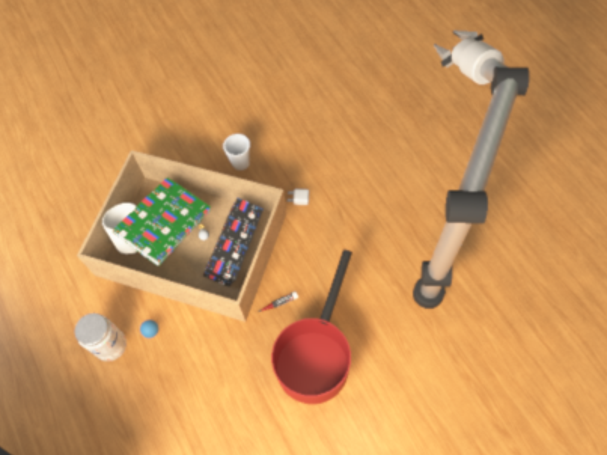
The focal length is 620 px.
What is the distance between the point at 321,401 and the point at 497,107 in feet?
2.290

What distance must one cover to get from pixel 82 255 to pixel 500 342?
97.2 cm

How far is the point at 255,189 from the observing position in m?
1.481

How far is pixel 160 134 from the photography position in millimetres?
1688

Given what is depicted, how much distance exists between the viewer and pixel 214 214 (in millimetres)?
1565

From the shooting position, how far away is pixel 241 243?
1.440m

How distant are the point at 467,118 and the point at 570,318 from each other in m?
0.586

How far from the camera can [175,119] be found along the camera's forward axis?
170.8 centimetres

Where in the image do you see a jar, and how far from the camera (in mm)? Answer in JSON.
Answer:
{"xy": [100, 336], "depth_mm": 1297}

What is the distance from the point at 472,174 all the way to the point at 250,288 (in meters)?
0.579

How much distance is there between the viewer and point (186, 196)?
146.7 centimetres

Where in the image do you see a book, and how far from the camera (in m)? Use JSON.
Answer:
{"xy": [161, 220], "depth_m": 1.419}

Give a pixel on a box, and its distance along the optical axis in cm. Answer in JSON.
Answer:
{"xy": [232, 243], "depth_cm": 143.3}

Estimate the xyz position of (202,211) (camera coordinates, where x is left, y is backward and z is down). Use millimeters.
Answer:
(239, -1455, -37)

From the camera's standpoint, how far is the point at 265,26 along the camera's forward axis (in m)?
1.846

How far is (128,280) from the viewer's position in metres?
1.448

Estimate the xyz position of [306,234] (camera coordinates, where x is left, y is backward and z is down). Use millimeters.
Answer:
(-7, -1532, 17)
